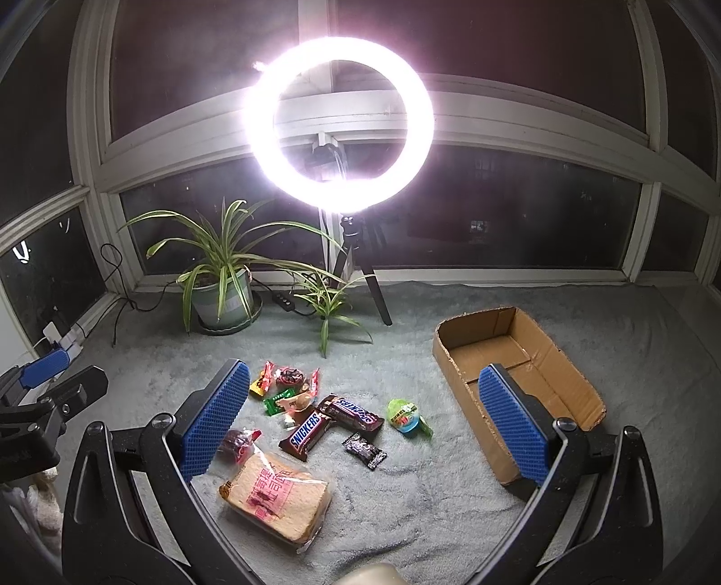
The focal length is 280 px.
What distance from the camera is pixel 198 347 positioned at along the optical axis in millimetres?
470

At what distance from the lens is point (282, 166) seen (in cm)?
37.0

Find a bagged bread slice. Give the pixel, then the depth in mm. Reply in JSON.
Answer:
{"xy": [275, 495], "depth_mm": 219}

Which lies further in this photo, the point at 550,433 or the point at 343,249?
the point at 343,249

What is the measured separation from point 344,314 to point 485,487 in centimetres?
40.1

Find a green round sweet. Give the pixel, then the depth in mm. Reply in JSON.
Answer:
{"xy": [406, 416], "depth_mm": 324}

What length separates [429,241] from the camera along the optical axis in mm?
612

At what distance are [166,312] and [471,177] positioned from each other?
784mm

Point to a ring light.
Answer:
[340, 123]

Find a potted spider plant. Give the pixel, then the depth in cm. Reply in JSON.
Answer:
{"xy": [223, 288], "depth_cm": 42.3}

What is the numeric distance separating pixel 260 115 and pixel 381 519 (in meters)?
0.528

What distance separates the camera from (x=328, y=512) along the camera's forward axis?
23.0 centimetres

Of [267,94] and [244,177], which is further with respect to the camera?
[244,177]

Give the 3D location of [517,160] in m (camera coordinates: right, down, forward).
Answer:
(0.336, -0.267, 0.489)

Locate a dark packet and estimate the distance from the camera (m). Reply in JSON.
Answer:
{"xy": [364, 450], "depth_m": 0.299}

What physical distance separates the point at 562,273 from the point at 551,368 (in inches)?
15.19

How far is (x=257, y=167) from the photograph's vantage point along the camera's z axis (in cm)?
53.7

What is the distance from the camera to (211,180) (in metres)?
0.557

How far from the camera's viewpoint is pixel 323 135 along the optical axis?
1.457 ft

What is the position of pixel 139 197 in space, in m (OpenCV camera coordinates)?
(-0.639, -0.249, 0.580)

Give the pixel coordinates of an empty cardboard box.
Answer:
[521, 379]

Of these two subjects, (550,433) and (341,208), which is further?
(341,208)

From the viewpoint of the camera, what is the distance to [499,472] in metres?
0.238
